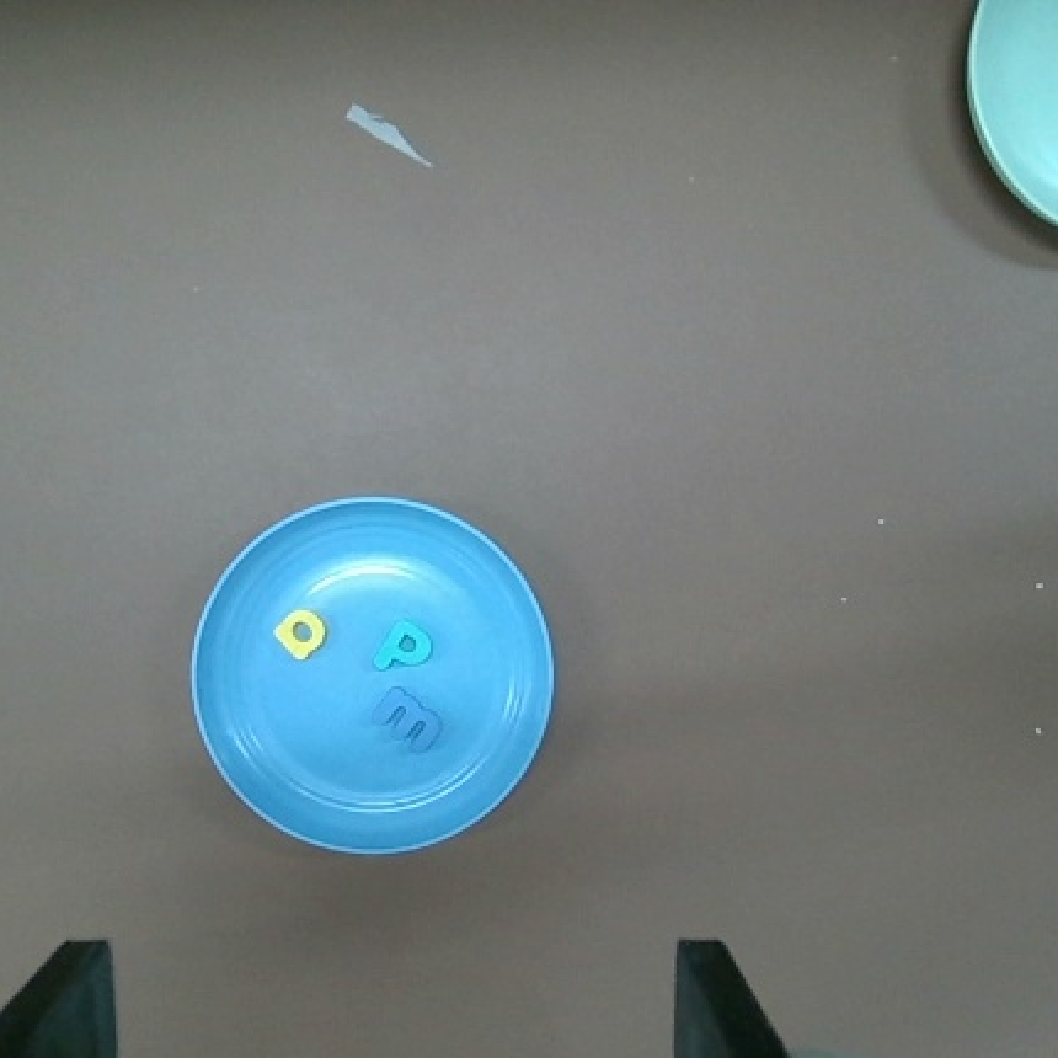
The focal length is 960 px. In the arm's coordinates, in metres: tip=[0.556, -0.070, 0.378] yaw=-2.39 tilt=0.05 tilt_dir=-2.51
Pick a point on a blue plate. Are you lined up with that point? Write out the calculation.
Blue plate: at (370, 650)
Spot straight below the gripper: (404, 650)
Error right in the image ≈ -0.019 m
Error up in the image ≈ 0.000 m
Image right, in the arm's axes = (cos(yaw), sin(yaw)) = (cos(-2.39), sin(-2.39)) = (-0.731, -0.683)
Image up, in the arm's axes = (-sin(yaw), cos(yaw)) = (0.683, -0.731)
Move = error right × image right + error up × image up = -0.019 × (-0.731, -0.683) + 0.000 × (0.683, -0.731) = (0.014, 0.013) m
Target = tip + move = (0.556, -0.070) + (0.014, 0.013) = (0.570, -0.057) m
Length of the move = √(0.014² + 0.013²) = 0.019 m
Lined up (within 0.02 m)? 0.019 < 0.02, so yes
